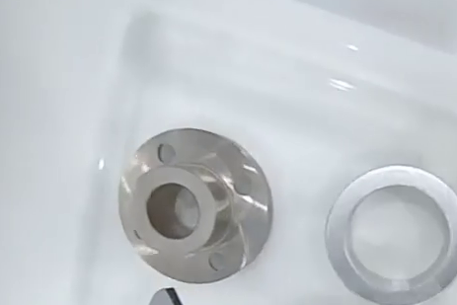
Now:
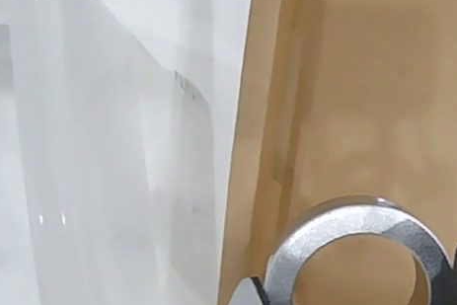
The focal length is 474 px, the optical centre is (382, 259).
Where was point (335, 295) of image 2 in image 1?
out of view
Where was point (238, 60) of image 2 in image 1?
out of view
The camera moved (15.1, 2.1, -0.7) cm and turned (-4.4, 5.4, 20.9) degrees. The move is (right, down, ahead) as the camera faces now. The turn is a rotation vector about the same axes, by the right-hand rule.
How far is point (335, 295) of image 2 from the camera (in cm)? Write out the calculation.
Match in image 1: out of view, so can't triangulate
Estimated depth ≈ 21.8 cm
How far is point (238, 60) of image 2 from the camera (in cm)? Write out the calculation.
Match in image 1: out of view, so can't triangulate
Estimated depth ≈ 18.7 cm
